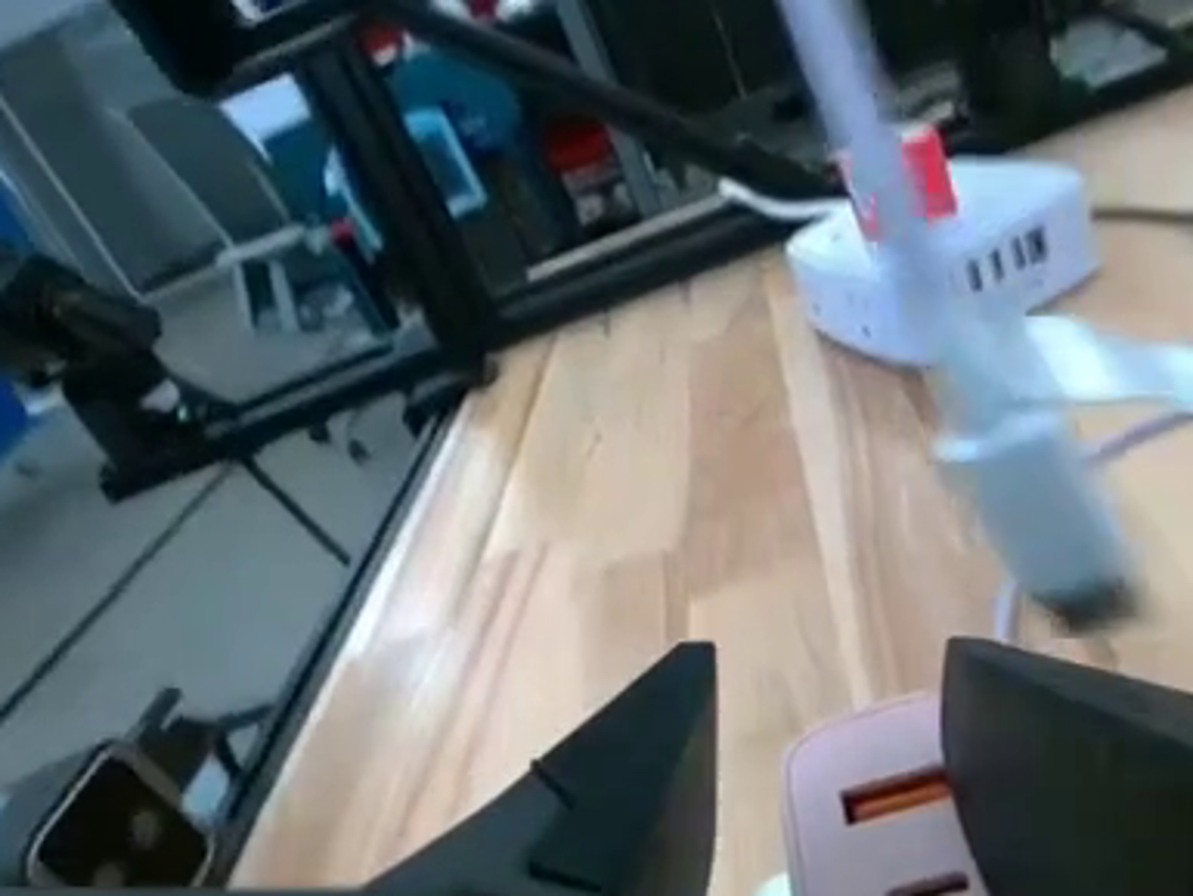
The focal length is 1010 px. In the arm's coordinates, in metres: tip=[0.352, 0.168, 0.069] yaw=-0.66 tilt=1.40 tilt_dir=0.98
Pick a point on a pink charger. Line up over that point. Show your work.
Pink charger: at (912, 857)
Spot straight below the gripper: (853, 743)
Error right in the image ≈ 0.004 m
Error up in the image ≈ -0.017 m
Image right, in the arm's axes = (cos(yaw), sin(yaw)) = (cos(-0.66), sin(-0.66)) = (0.790, -0.613)
Image up, in the arm's axes = (-sin(yaw), cos(yaw)) = (0.613, 0.790)
Move = error right × image right + error up × image up = 0.004 × (0.790, -0.613) + (-0.017) × (0.613, 0.790) = (-0.007, -0.016) m
Goal = tip + move = (0.352, 0.168) + (-0.007, -0.016) = (0.345, 0.152) m
Length of the move = √((-0.007)² + (-0.016)²) = 0.017 m
Lined up before moving (within 0.02 m)? 0.017 < 0.02, so yes
